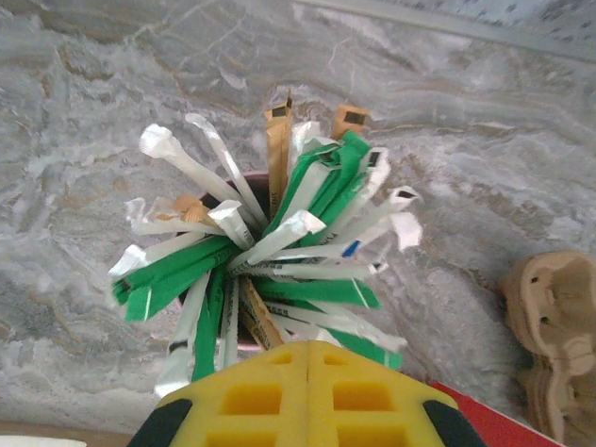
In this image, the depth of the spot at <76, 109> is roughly 352 mm.
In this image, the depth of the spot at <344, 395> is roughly 70 mm.
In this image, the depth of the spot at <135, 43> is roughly 370 mm.
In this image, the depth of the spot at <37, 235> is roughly 333 mm.
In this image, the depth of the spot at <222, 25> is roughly 391 mm.
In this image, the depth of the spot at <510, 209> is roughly 445 mm.
